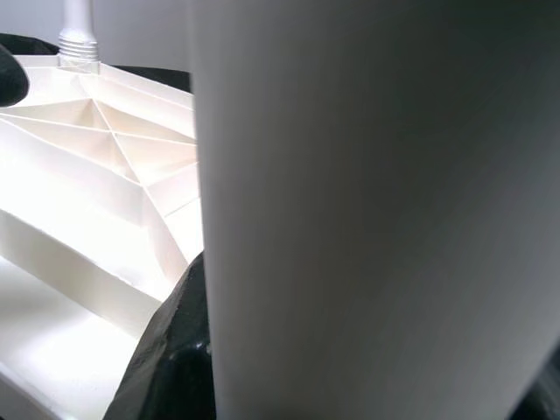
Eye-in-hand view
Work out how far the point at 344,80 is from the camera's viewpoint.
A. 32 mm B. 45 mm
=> B
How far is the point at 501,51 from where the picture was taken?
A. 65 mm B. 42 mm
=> B
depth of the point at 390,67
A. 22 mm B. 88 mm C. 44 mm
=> C
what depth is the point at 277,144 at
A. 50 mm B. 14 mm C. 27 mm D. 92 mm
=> A
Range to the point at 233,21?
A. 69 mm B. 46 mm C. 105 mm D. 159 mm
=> B
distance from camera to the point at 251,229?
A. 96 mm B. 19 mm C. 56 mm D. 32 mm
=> C
